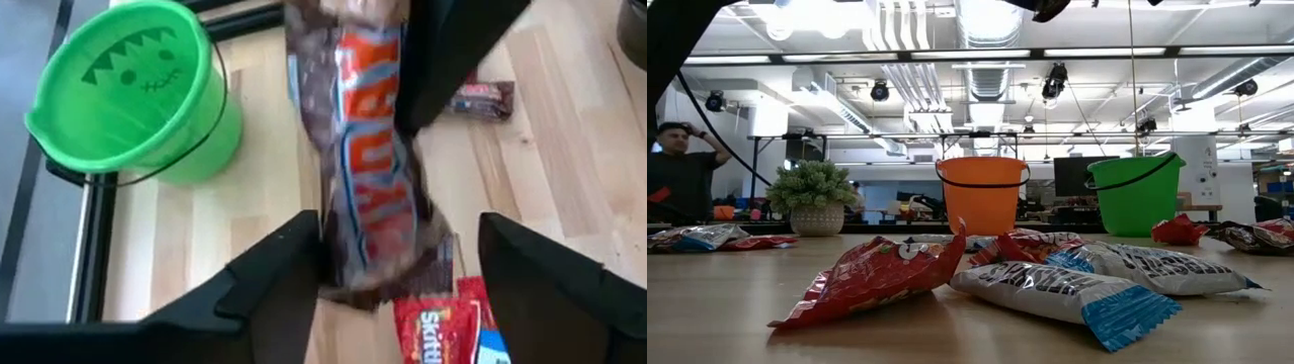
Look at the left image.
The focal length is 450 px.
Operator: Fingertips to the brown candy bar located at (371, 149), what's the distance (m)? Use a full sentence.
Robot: The straight-line distance between the gripper tips and the brown candy bar located at (371, 149) is 0.032 metres.
